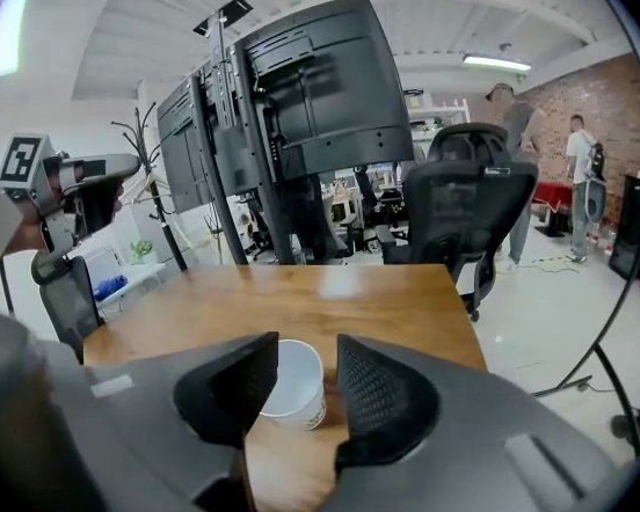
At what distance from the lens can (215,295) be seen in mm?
432

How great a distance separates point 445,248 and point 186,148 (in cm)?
114.8

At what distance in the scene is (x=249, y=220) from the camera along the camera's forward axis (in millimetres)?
1849

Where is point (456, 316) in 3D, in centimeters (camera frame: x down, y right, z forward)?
(9.4, 21.2, 22.7)

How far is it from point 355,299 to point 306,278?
15.0 cm

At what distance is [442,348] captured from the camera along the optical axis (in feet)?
0.628

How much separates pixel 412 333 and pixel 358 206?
2.108 m

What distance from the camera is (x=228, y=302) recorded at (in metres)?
0.388

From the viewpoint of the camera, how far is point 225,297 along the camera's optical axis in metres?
0.417

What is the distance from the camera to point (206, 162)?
0.471m

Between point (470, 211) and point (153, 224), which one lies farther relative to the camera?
point (153, 224)

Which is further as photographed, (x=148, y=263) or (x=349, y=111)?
(x=148, y=263)

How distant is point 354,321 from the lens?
0.274 m

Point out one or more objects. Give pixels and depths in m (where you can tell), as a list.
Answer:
- white paper cup (291, 381)
- black office chair (472, 194)
- wooden table (321, 292): 0.367 m

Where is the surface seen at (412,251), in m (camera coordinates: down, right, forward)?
(-0.015, 0.340, 0.608)

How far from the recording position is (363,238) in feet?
6.832

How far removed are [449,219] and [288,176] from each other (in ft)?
1.759

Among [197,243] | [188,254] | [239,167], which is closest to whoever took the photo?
[239,167]
